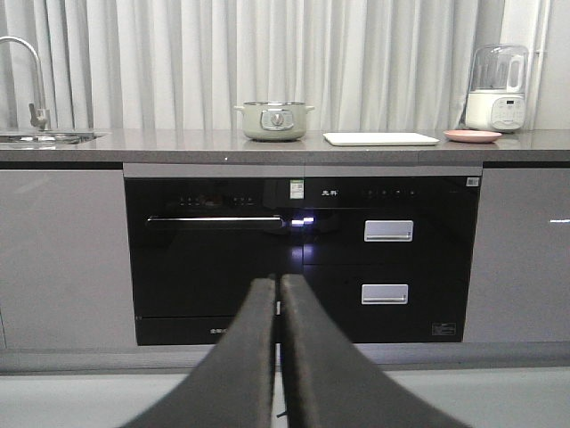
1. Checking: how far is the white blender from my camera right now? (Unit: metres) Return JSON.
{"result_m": 1.87}
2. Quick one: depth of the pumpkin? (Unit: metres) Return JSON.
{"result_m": null}
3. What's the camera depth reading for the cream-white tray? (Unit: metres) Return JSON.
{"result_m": 1.63}
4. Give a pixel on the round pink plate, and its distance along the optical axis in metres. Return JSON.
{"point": [473, 136], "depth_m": 1.54}
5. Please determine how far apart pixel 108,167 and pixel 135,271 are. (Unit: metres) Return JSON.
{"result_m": 0.36}
